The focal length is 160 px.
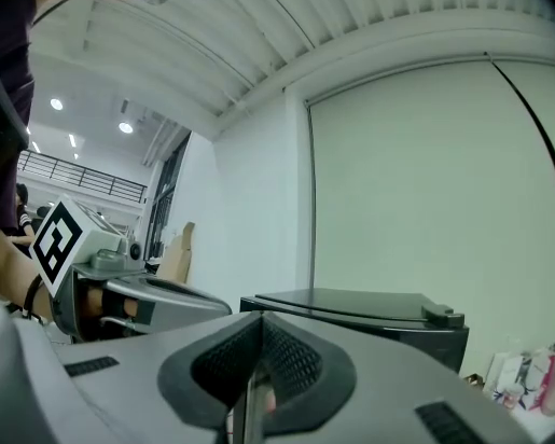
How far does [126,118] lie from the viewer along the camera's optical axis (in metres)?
3.225

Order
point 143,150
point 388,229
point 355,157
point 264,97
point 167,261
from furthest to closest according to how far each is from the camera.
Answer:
1. point 143,150
2. point 167,261
3. point 264,97
4. point 355,157
5. point 388,229

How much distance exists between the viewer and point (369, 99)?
38.94 inches

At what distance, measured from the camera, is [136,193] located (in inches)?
179.11

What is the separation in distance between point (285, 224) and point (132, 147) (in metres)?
6.903

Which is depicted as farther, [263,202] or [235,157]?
[235,157]

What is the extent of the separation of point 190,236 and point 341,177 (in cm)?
161.4

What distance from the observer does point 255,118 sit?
1467 mm

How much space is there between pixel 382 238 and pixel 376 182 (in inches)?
12.84

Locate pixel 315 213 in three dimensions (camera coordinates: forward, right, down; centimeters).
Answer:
(105.6, 24.6, -5.3)

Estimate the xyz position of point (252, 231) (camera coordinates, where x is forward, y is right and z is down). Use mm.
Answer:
(1112, -170, 63)

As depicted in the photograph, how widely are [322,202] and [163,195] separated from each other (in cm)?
438.2

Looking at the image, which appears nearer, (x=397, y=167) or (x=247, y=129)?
(x=397, y=167)

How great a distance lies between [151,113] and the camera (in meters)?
3.413

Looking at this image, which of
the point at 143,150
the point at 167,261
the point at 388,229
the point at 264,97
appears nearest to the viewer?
the point at 388,229

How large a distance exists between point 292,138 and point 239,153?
0.606m

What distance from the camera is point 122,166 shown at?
4187 millimetres

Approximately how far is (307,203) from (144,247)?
205.33 inches

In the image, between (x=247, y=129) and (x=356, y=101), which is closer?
(x=356, y=101)

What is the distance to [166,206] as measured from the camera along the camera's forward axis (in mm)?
3473

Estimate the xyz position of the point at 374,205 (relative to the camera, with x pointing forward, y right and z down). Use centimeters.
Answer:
(86.0, 54.8, -9.6)

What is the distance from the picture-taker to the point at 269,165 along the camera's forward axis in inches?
46.19

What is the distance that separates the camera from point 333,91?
45.64 inches
